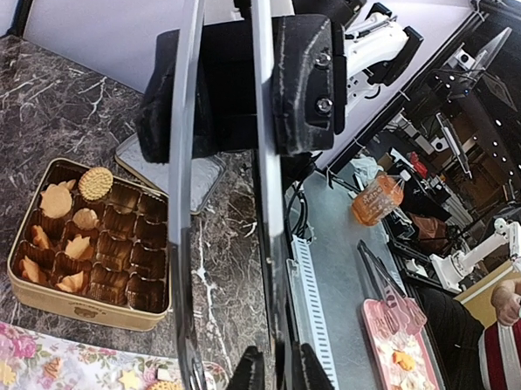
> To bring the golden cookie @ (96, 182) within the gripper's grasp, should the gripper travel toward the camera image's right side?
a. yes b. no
b. no
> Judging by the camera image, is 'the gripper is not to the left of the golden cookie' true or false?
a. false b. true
b. true
